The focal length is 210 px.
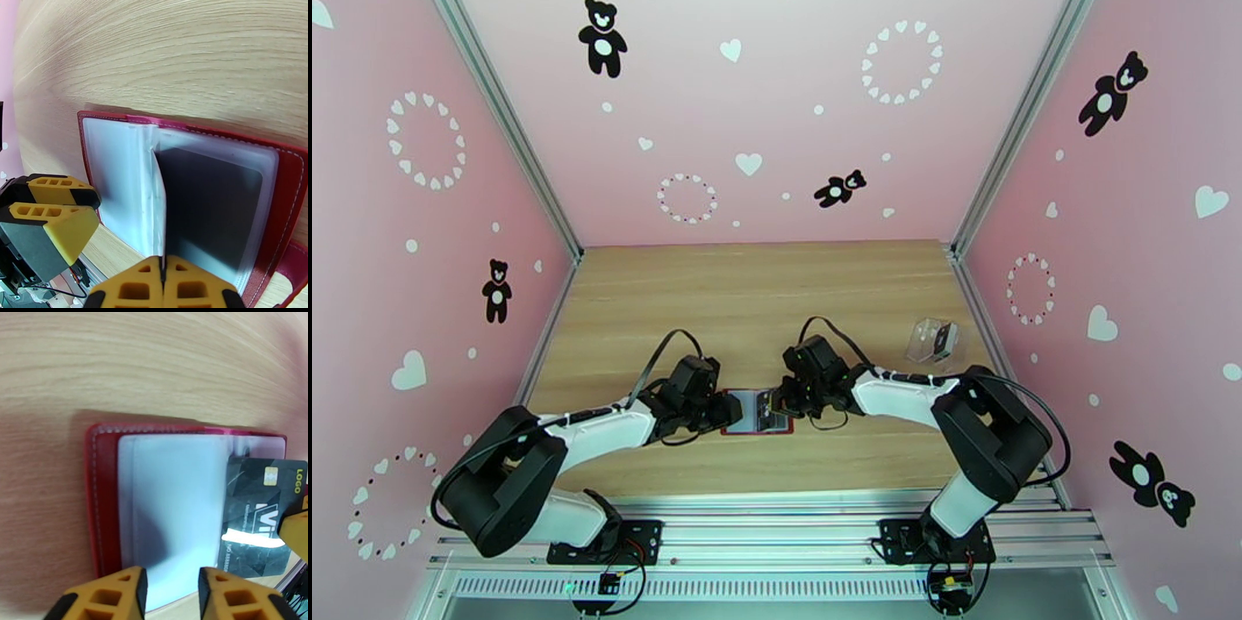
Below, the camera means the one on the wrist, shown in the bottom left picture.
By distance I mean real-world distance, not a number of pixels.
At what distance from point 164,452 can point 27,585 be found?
8.7cm

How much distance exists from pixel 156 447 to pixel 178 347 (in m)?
0.051

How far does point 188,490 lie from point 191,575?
53mm

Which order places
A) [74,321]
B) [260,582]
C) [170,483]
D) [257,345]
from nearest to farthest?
1. [74,321]
2. [170,483]
3. [257,345]
4. [260,582]

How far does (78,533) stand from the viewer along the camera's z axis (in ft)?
0.267

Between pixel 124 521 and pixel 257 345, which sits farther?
pixel 257 345

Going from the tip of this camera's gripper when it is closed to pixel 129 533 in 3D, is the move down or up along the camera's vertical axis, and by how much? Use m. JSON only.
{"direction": "up", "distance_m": 0.022}

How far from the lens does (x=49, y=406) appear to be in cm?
6.8

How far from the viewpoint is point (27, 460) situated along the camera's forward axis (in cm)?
6.7

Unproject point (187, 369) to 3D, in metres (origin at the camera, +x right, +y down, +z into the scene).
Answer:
(0.016, -0.048, 0.096)

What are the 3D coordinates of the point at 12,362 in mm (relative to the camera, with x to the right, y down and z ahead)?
(-53, -38, 56)

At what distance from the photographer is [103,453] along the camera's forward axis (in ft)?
0.258

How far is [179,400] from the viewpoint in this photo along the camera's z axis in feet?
0.317

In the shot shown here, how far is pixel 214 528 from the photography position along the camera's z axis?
114 millimetres

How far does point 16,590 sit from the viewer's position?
2.61 inches

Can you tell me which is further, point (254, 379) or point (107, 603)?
point (254, 379)

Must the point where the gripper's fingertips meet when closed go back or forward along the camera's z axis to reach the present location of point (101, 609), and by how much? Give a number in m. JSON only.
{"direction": "back", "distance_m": 0.033}

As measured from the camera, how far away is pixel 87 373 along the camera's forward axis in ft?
0.239

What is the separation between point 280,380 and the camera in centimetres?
14.6

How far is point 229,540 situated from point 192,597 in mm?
53

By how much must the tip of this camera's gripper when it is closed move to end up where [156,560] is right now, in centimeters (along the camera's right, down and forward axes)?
(-0.8, -0.5, 0.7)

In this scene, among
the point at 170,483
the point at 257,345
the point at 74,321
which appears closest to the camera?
the point at 74,321

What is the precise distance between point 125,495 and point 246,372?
107mm

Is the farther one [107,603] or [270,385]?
[270,385]

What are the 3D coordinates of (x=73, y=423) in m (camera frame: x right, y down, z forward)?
(-0.030, -0.016, 0.074)

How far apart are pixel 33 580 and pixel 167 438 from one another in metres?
0.087

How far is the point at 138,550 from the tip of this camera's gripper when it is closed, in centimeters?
2.0
